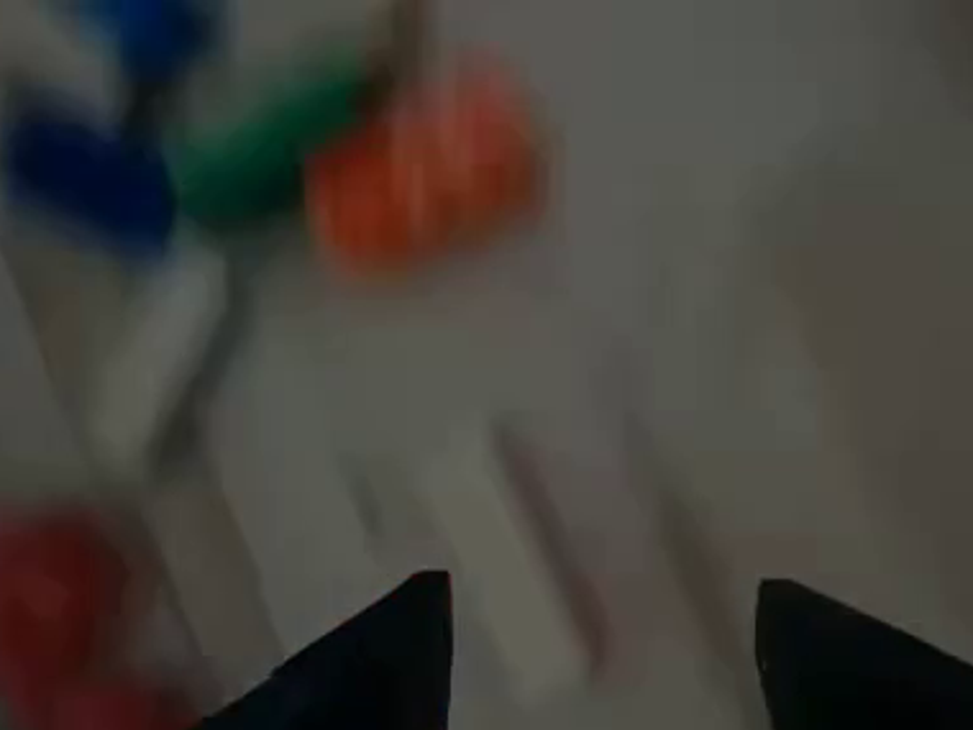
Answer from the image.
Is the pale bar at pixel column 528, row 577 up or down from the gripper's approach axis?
down
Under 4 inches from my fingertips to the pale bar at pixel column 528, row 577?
no
